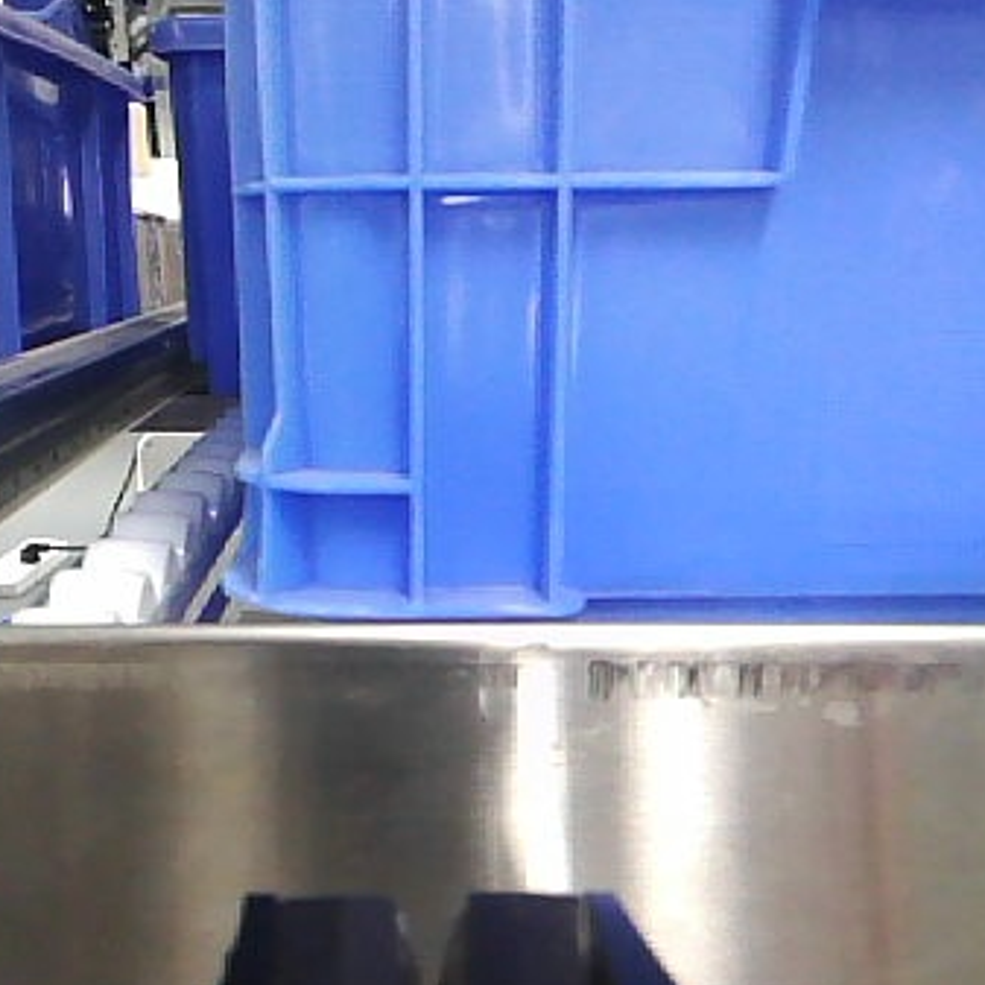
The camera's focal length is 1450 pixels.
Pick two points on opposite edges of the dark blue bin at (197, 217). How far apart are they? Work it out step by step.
Physical span ≈ 17.4 cm
Edge pixels: (187, 15), (205, 362)
Span in pixels = sqrt((205 - 187)^2 + (362 - 15)^2) = 347 px
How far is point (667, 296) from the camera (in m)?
0.277
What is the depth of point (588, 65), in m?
0.262
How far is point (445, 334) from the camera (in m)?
0.277
